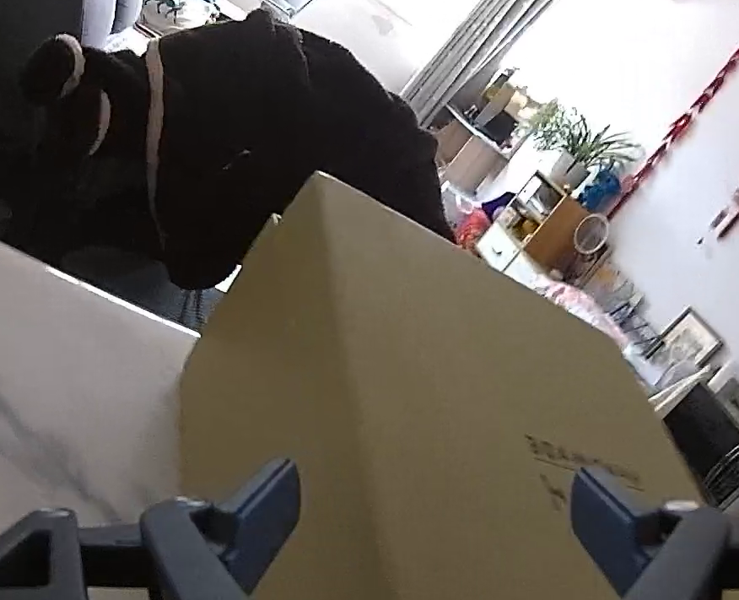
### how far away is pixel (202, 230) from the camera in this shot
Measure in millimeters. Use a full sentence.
From the viewpoint of this photo, pixel (202, 230) is 778 millimeters away.

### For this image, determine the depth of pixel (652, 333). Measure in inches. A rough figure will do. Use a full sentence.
Pixel (652, 333) lies at roughly 96 inches from the camera.

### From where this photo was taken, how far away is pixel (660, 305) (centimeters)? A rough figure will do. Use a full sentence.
The camera is separated from pixel (660, 305) by 250 centimeters.

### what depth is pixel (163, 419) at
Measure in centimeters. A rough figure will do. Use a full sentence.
The depth of pixel (163, 419) is 30 centimeters.

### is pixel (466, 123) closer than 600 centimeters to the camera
Yes.

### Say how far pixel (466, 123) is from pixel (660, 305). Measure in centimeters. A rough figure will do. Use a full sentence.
Measured in 3D, the distance from pixel (466, 123) to pixel (660, 305) is 223 centimeters.

